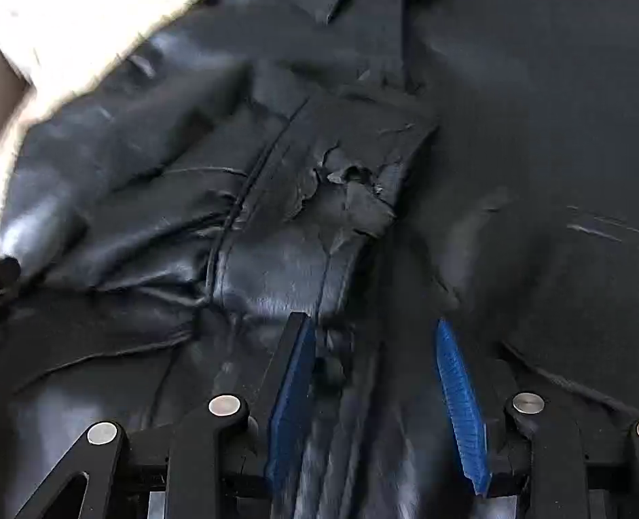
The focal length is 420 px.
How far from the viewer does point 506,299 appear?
11.3cm

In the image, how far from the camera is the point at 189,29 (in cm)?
25.0

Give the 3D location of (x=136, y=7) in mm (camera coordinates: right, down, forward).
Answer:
(-181, -226, 311)

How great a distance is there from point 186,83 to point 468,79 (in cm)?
13.6

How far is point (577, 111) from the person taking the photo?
124 mm

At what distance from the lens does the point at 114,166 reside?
18.5cm

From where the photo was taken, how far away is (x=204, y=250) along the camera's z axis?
0.497ft

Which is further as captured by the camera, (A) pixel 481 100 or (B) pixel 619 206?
(A) pixel 481 100

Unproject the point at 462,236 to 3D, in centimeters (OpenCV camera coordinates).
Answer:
(4.4, -0.7, 12.5)

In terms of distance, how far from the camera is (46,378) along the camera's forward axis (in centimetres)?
14.3

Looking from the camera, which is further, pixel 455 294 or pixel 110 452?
pixel 455 294

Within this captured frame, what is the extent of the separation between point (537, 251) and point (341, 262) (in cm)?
6.1

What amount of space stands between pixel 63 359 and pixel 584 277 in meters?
0.192

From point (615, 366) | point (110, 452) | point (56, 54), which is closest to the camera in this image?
point (110, 452)

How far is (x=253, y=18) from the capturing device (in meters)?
0.224

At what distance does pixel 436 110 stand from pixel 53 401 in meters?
0.194

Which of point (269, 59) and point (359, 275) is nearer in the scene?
point (359, 275)

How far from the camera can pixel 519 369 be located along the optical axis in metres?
0.102

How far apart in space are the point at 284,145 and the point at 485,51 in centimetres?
9.5

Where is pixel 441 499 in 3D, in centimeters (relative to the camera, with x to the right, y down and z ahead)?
(3.0, 6.4, 9.3)

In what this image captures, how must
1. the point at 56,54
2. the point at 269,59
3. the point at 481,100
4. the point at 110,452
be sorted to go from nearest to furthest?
the point at 110,452, the point at 481,100, the point at 269,59, the point at 56,54

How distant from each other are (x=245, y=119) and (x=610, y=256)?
0.153 m

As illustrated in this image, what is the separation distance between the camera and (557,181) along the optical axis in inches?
4.73
